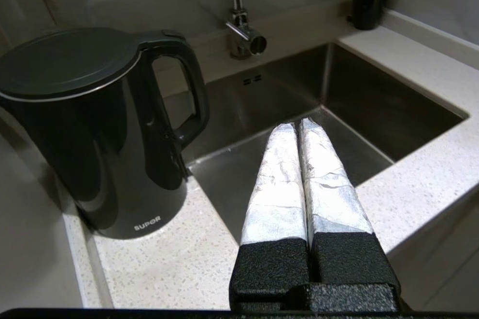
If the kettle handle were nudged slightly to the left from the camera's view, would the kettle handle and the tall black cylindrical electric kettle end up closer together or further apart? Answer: closer together
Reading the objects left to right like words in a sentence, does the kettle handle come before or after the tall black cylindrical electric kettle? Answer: after
